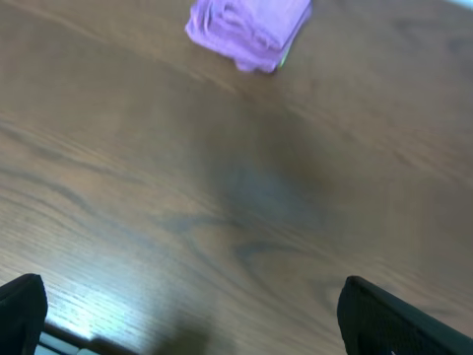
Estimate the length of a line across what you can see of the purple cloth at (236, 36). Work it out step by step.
Real size ≈ 15.5 cm
Opposite edges: (189, 36), (295, 36)
Size in the image = 295 − 189 = 106 px
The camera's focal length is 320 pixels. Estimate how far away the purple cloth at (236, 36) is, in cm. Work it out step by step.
Distance = focal length × real size / size in the image = 320 × 15.5 / 106 = 46.8 cm
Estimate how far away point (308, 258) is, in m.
0.420
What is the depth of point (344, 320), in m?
0.092
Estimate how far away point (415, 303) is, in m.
0.412
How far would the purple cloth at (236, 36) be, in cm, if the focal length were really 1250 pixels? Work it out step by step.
Distance = focal length × real size / size in the image = 1250 × 15.5 / 106 = 182.8 cm
